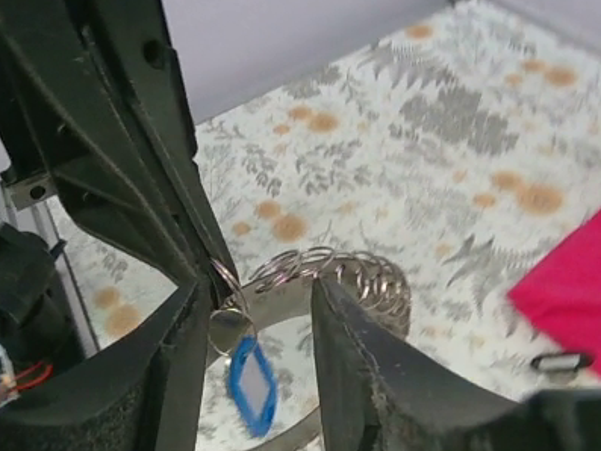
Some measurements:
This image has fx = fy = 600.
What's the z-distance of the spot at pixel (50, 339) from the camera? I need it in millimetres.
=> The spot at pixel (50, 339) sits about 558 mm away.
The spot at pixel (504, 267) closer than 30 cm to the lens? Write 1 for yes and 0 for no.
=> 0
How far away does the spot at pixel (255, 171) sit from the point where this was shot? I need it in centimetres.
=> Maybe 72.2 cm.
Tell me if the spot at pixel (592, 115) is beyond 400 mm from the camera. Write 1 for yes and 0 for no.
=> 1
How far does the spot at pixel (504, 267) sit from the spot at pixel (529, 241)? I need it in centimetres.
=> ~4.2 cm
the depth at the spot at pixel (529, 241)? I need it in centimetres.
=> The camera is 59.6 cm from the spot at pixel (529, 241).
